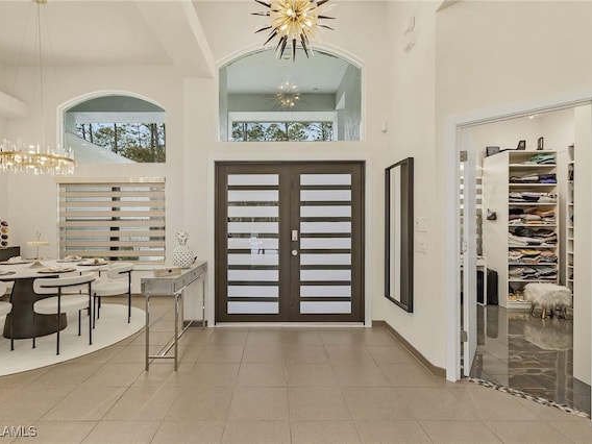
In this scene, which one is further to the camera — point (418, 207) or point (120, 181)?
point (120, 181)

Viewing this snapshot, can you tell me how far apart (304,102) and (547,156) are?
4325 millimetres

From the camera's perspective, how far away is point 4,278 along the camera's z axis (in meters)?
3.84

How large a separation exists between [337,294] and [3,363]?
12.8ft

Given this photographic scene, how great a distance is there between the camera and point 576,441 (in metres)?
2.34

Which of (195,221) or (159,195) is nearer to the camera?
(195,221)

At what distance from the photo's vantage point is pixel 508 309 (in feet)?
19.2

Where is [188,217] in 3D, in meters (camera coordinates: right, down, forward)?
(-1.53, -0.07, 4.92)

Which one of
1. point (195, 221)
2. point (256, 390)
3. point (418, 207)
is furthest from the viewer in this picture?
point (195, 221)

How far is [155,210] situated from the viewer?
21.7ft

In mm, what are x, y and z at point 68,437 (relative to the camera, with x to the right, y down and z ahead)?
(-1562, 1476, 2381)

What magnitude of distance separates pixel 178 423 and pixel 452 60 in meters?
3.88

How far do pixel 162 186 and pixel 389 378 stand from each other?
17.1 feet

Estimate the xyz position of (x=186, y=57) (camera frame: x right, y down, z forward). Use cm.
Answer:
(-136, -202, 427)

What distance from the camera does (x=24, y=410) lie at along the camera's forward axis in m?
2.72

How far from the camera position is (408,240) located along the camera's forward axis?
3.92m

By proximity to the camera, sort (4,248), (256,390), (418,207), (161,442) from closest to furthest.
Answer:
(161,442) < (256,390) < (418,207) < (4,248)

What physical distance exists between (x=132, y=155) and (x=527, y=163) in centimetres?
721

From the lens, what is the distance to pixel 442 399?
2.90 m

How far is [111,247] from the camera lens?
21.9 feet

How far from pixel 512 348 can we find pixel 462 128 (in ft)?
8.79

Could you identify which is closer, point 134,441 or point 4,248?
point 134,441

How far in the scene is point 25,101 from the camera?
657 cm
